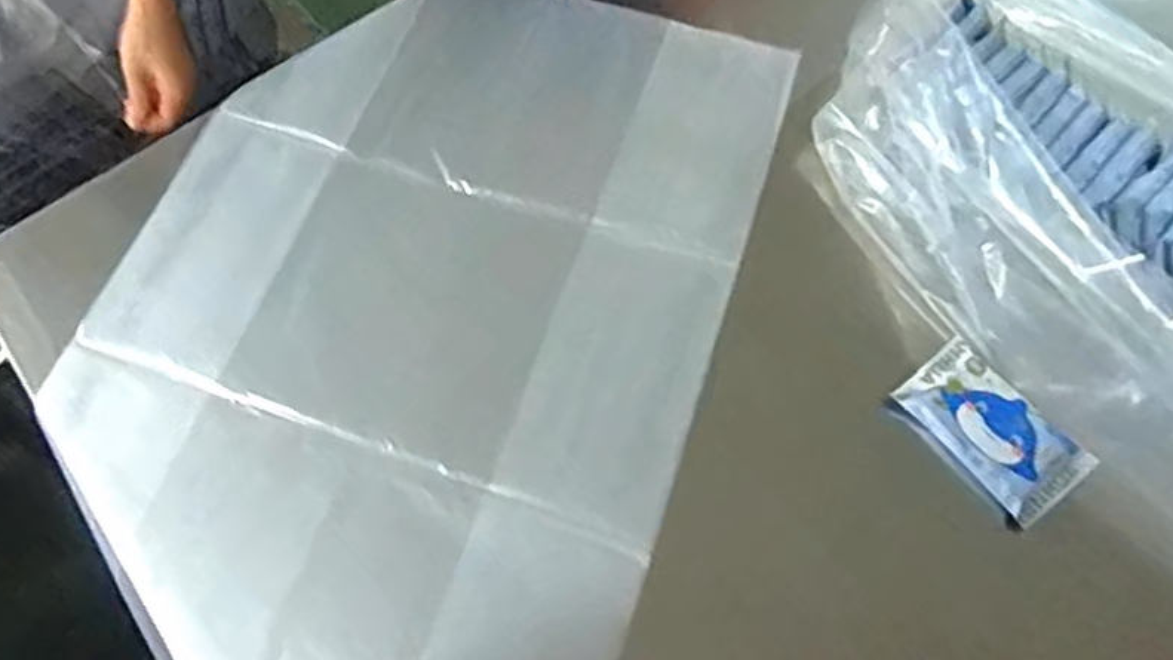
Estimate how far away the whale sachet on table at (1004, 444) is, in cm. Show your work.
Opposite edges: (920, 366), (1061, 501)
Real size ≈ 15.8 cm
Size in pixels = sqrt((1061 - 920)^2 + (501 - 366)^2) = 195 px
Focal length ≈ 900 px
Depth = focal length * real size / size in pixels = 900 * 15.8 / 195 = 72.9 cm
